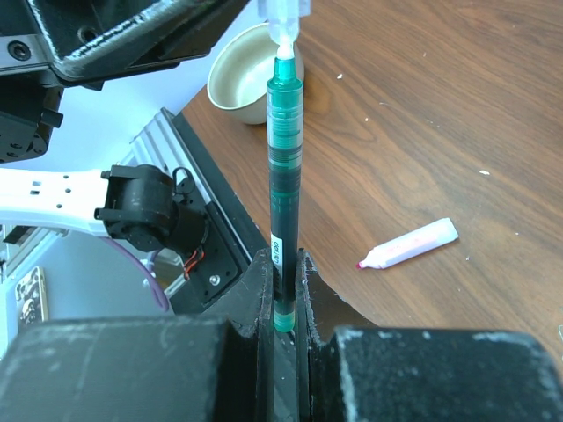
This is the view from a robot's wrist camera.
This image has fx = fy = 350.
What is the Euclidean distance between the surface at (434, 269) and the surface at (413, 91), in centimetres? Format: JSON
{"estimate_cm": 21.2}
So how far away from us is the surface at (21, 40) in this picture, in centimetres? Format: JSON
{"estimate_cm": 10.6}
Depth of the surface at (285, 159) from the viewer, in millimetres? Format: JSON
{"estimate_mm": 98}
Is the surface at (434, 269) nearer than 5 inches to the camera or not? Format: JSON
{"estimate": false}
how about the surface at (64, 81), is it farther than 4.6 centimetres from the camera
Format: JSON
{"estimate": true}
